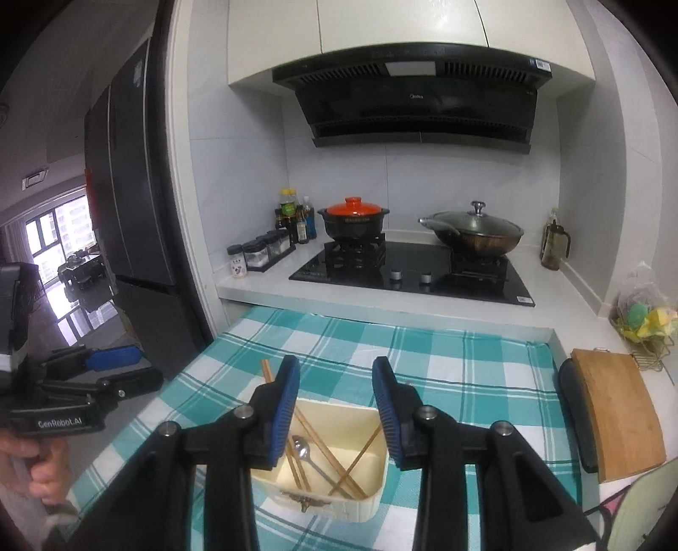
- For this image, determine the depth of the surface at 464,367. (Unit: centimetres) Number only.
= 49.0
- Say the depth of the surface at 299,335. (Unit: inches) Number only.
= 25.4
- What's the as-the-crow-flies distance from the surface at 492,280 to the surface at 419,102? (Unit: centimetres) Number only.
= 64.3
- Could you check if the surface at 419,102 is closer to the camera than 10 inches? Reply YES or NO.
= NO
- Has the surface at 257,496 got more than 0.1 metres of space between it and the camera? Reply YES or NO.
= YES
